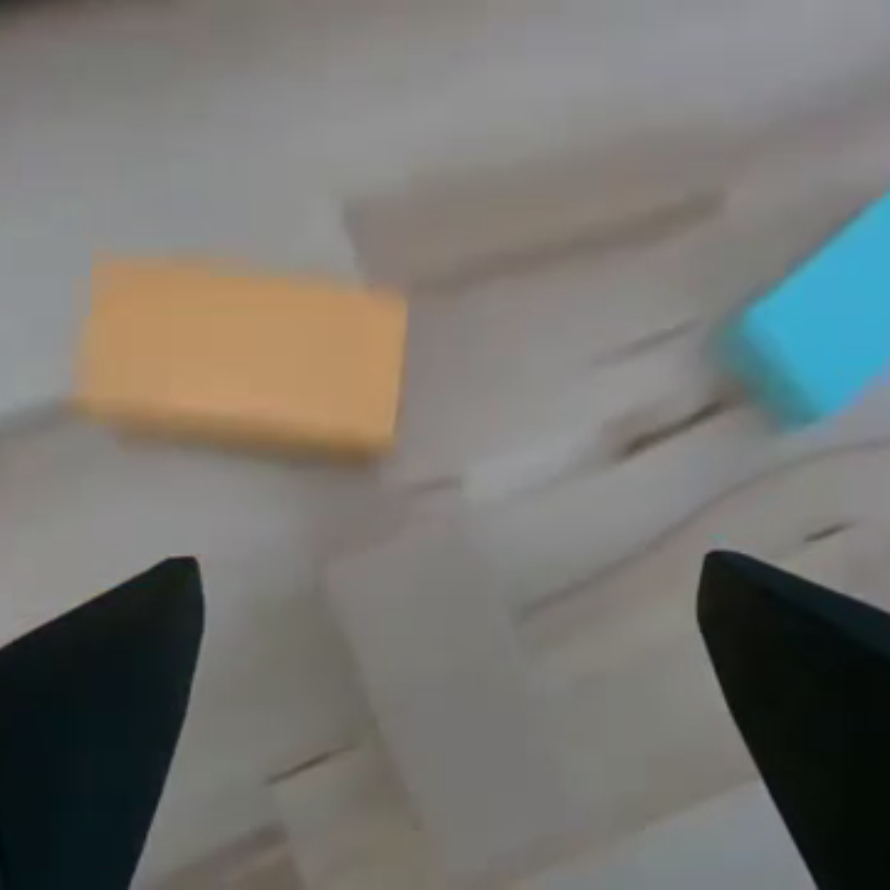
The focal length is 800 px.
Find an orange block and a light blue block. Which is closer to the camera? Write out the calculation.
Orange block: pixel (233, 357), depth ~ 15.3 cm
Light blue block: pixel (822, 337), depth ~ 18.1 cm
Comparison: 15.3 < 18.1
Answer: orange block
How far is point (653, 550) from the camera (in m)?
0.186
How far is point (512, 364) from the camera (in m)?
0.189
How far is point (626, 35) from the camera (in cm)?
20.3
